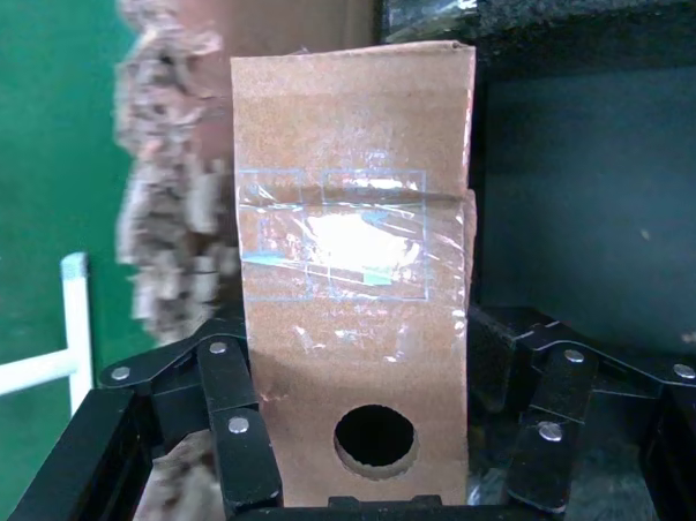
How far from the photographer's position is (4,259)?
32.2cm

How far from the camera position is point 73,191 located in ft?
1.15

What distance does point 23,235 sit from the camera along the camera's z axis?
13.00 inches

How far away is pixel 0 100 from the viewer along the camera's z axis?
1.041ft

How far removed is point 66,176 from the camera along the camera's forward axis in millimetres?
348

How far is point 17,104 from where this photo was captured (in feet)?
1.06

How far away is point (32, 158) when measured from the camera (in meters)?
0.33
